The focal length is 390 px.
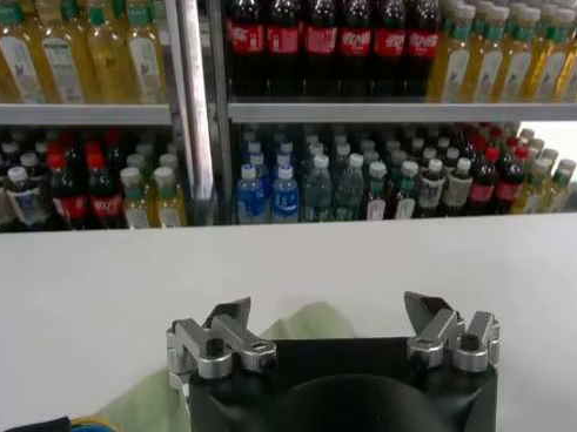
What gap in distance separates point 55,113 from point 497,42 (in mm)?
891

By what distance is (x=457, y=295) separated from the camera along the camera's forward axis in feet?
0.846

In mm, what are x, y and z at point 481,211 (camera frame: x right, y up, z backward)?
(501, 11, -959)

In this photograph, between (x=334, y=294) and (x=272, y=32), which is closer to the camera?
(x=334, y=294)

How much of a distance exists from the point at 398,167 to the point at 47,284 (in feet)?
2.619

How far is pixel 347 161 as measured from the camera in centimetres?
90.5

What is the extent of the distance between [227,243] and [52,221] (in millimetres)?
764

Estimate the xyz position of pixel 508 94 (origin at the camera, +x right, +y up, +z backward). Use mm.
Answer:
(495, 274, -825)

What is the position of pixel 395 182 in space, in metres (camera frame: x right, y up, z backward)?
(0.259, 0.081, -0.913)

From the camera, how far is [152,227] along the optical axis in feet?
3.046

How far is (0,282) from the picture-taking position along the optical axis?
0.265 meters

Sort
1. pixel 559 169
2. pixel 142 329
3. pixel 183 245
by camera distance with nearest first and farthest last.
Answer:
pixel 142 329 < pixel 183 245 < pixel 559 169

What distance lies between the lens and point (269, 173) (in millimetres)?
929

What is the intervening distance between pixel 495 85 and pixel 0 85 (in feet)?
3.271

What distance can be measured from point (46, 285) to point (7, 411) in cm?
8.6

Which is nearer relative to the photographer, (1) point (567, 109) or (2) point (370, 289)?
(2) point (370, 289)

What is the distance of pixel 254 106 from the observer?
0.778 m

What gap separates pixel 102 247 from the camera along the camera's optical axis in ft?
0.970

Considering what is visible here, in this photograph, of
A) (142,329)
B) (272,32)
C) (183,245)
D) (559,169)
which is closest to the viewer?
(142,329)

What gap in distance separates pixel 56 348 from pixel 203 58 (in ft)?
1.916

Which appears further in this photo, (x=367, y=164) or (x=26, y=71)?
(x=367, y=164)

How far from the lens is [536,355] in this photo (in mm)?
217

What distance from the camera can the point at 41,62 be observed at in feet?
2.442
